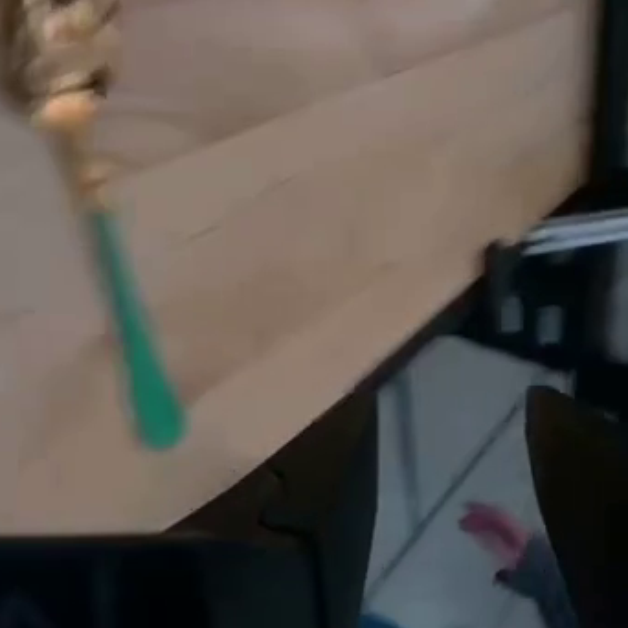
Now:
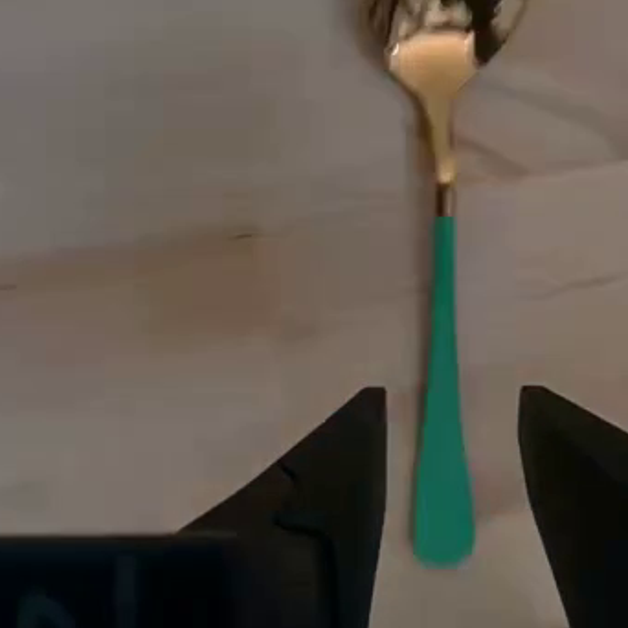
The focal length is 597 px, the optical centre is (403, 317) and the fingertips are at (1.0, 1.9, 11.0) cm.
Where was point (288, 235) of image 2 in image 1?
out of view
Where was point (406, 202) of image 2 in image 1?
[64, 207]
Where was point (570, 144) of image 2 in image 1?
[172, 141]
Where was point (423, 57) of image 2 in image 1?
[58, 105]
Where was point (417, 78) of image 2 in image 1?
[57, 119]
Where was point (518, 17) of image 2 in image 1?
[118, 64]
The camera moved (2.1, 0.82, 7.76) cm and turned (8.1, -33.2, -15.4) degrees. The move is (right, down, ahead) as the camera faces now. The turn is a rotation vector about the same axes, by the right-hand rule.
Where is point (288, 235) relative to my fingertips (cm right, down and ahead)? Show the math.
Match in image 1: out of view, so can't triangulate
Depth by eye ≈ 12.5 cm
Right of the camera = (x - centre x) · depth / focal length = (288 - 403) · 12.5 / 597 = -2.4 cm
Down from the camera = (y - centre y) · depth / focal length = (235 - 317) · 12.5 / 597 = -1.7 cm
From the fingertips = (right, down, depth) - fingertips = (-2.4, -1.7, 12.5) - (1.0, 1.9, 11.0) = (-3.4, -3.6, 1.5) cm
If I closed now, would that point be between the fingertips? no
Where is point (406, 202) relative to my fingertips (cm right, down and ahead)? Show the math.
Match in image 1: (64, 207)
Lens distortion: small
Without the rotation = (64, 207) rotated by (-8.1, 33.2, 15.4) degrees = (464, 271)
Shift in y = 271 - 202 = 69 px
Pixels from centre = 271 - 317 = -46 px
Depth = (focal length · move down - pixels from centre · move ahead) / shift = (597 · 0.82 - (-46) · 7.76) / 69 = (489.54 - (-356.96)) / 69 = 846.5 / 69 = 12.3 cm
Right of the camera = (x - centre x) · depth / focal length = (406 - 403) · 12.3 / 597 = 0.1 cm
Down from the camera = (y - centre y) · depth / focal length = (202 - 317) · 12.3 / 597 = -2.4 cm
From the fingertips = (right, down, depth) - fingertips = (0.1, -2.4, 12.3) - (1.0, 1.9, 11.0) = (-0.9, -4.3, 1.3) cm
If I closed now, would that point be between the fingertips? no
